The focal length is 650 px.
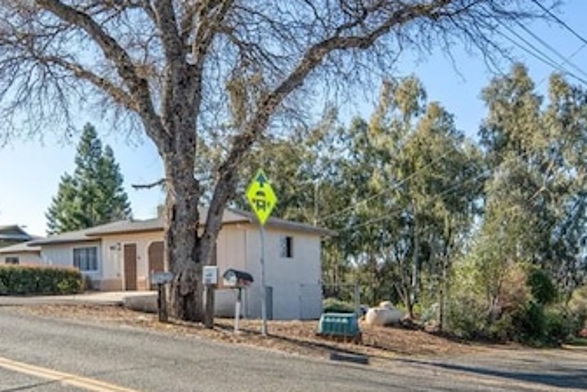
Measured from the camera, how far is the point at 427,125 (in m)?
36.8

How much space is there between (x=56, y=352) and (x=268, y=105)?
23.1ft

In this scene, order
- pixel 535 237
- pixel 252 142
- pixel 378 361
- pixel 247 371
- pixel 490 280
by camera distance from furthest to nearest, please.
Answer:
pixel 535 237 > pixel 490 280 > pixel 252 142 > pixel 378 361 > pixel 247 371

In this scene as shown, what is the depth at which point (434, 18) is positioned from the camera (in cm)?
1306

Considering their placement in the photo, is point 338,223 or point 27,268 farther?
point 338,223

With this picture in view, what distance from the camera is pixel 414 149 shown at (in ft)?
121

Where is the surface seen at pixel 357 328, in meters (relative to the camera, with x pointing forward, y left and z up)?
(13.52, -1.26, -2.68)

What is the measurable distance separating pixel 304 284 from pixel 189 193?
14.7 m

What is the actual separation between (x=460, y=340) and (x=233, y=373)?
14.0 metres

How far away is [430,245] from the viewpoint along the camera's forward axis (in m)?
38.7

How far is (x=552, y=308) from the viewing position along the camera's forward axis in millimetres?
29222

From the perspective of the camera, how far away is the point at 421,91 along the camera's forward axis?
3860cm

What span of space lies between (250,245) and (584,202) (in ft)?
68.8

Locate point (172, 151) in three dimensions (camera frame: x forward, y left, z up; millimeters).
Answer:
(12936, 2444, 892)

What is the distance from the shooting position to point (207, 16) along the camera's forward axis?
46.1 ft

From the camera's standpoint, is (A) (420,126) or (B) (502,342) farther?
(A) (420,126)

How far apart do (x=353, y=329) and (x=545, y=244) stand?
25766 millimetres

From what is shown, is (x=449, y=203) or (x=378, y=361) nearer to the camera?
(x=378, y=361)

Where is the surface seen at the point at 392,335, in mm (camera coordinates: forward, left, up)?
(16940, -2443, -3513)

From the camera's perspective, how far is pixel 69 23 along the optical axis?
13.7 meters

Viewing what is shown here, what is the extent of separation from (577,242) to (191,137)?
29478 millimetres

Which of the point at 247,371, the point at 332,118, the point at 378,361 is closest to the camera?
the point at 247,371

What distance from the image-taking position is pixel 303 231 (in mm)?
27116
